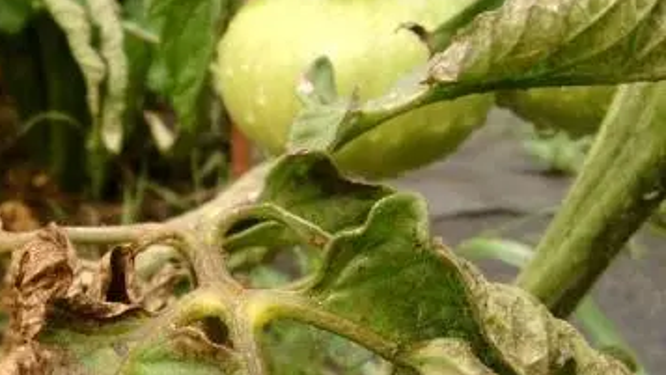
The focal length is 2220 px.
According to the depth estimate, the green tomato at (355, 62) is 520mm from the camera.
